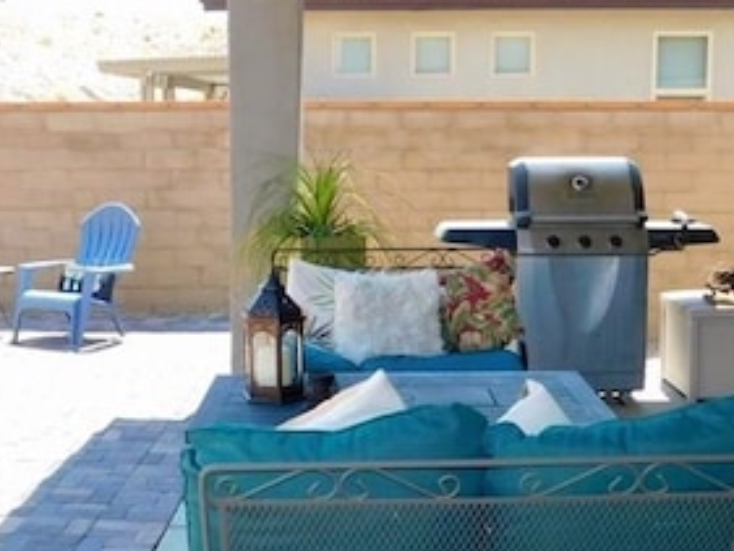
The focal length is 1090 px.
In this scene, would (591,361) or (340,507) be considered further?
(591,361)

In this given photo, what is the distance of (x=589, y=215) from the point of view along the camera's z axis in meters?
5.16

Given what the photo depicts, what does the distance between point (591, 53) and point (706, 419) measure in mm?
8211

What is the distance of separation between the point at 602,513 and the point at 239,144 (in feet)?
13.1

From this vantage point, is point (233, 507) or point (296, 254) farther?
point (296, 254)

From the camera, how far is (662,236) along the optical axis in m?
5.41

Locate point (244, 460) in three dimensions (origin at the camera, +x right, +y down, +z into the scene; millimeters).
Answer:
(-207, 312, 1823)

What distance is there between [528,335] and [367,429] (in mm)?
3391

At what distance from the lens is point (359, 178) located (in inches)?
297

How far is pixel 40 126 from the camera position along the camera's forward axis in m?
7.81

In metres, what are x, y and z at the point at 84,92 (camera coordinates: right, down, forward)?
(-7.37, -4.76, 28.24)

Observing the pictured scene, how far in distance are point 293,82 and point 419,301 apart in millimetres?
1592

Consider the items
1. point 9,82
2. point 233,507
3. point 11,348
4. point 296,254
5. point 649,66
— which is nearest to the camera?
point 233,507

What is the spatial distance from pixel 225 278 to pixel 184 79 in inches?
253

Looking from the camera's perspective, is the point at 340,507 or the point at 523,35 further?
the point at 523,35

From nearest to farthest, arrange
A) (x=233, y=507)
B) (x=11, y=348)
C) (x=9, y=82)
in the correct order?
(x=233, y=507) → (x=11, y=348) → (x=9, y=82)

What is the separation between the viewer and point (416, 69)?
9698 mm

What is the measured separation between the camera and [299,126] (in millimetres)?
5605

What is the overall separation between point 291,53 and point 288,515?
158 inches

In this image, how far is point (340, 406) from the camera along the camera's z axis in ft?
8.05

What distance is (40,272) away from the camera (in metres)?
7.71

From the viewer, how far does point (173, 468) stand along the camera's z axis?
4.43 meters

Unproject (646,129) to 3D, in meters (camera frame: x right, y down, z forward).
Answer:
(1.87, -0.98, 7.47)
